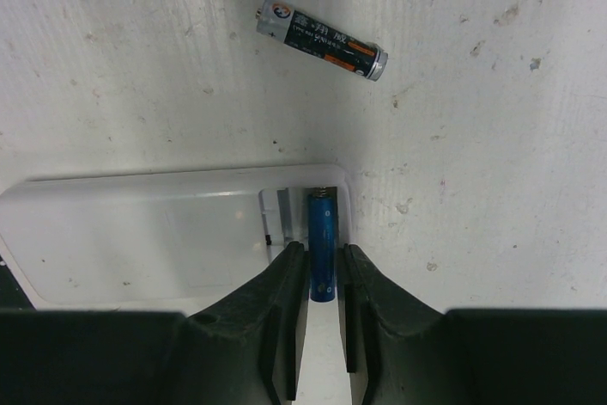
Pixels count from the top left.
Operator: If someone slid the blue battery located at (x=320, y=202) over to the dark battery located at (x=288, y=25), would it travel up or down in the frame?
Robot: up
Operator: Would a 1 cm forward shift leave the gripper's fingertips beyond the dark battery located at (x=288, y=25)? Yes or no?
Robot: No.
